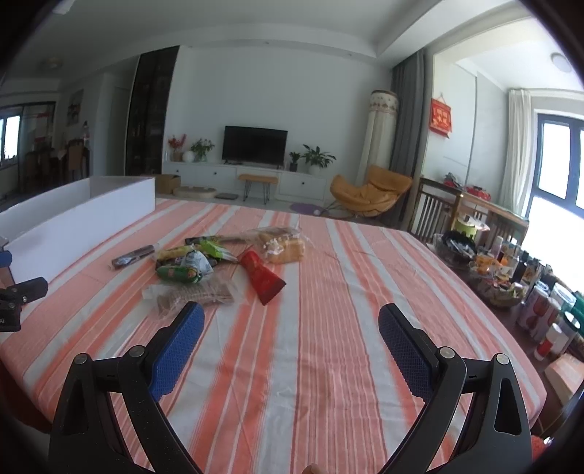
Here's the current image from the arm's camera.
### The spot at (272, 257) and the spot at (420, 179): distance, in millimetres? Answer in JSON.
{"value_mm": 2328}

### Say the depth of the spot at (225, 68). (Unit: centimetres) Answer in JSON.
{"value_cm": 241.5}

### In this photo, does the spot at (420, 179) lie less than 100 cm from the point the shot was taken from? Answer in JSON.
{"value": false}

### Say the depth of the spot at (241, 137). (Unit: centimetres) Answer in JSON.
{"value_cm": 278.0}

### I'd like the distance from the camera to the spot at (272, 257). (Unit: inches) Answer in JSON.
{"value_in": 15.3}

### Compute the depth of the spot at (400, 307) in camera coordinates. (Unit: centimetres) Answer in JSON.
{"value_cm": 31.6}

